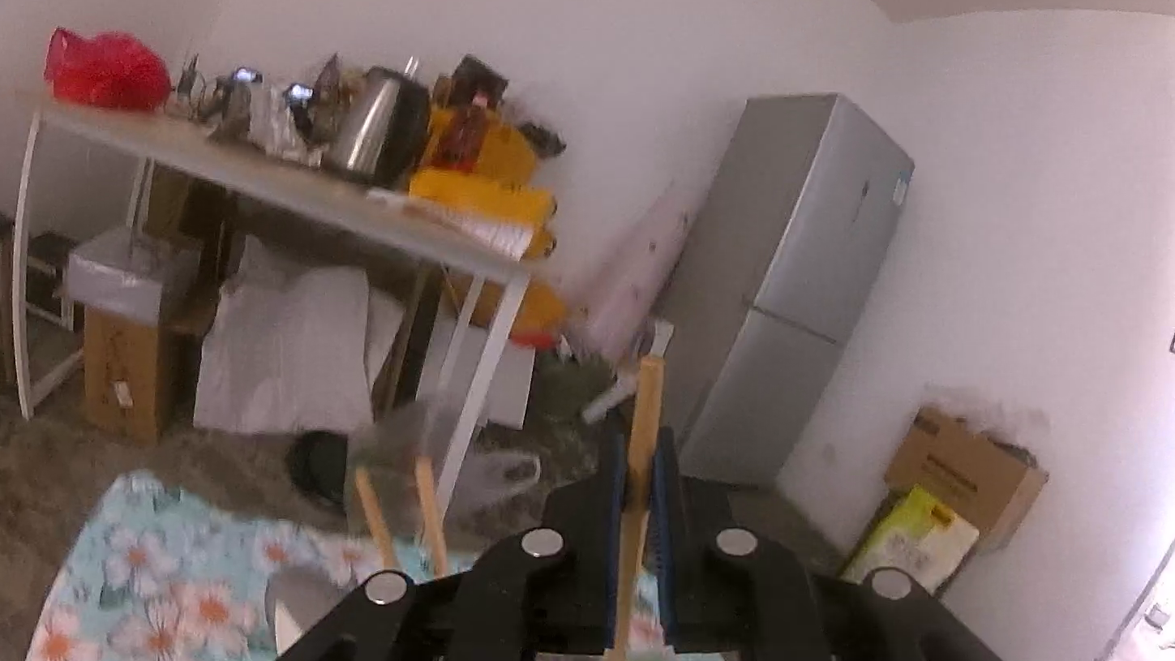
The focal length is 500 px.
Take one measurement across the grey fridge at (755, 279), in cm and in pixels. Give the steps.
Actual size: about 83.0 cm
Edges: (682, 246), (856, 325)
Size in the image = sqrt((856 - 682)^2 + (325 - 246)^2) = 191 px
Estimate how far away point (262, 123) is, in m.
0.579
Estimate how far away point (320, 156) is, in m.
0.723
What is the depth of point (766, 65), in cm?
207.4
